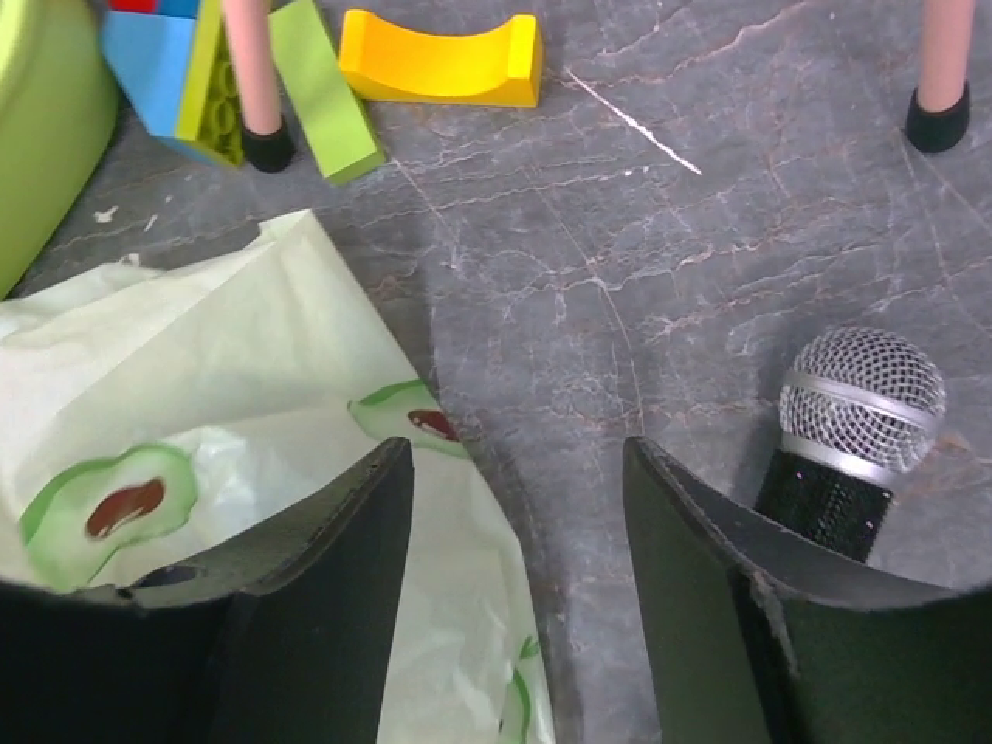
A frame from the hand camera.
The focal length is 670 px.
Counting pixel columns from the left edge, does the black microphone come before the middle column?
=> No
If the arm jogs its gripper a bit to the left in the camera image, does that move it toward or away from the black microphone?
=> Away from
